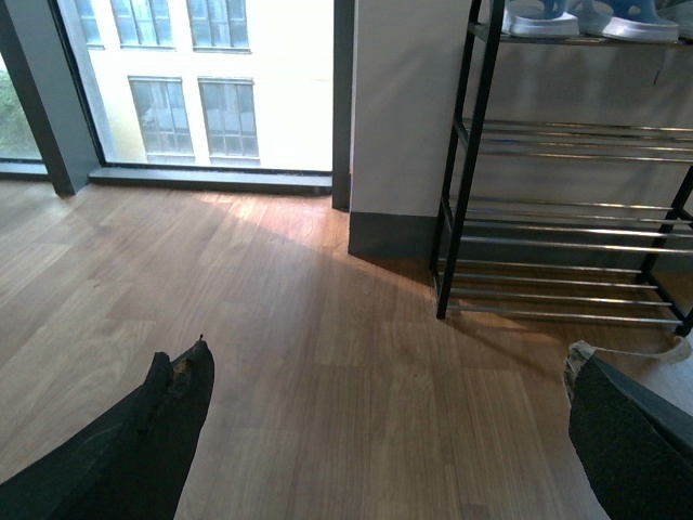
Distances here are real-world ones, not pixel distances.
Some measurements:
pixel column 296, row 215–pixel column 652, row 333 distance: 35.8 in
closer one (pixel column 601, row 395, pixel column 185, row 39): pixel column 601, row 395
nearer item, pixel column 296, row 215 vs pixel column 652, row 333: pixel column 652, row 333
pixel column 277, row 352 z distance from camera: 31.5 in
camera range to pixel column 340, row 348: 32.0 in
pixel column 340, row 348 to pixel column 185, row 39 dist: 43.5 in
